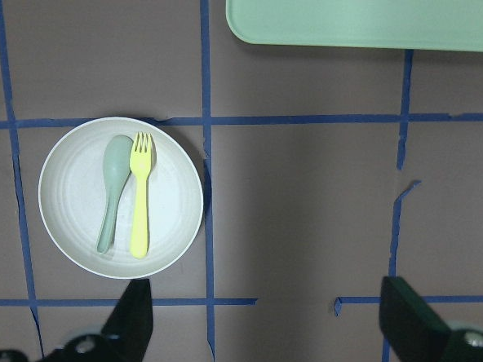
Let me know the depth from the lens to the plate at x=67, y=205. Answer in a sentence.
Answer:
It's about 48.6 cm away.
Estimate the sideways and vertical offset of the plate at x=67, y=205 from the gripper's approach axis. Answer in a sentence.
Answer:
Shift 23.6 cm left and 4.3 cm down.
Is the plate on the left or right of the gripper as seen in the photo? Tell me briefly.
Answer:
Left.
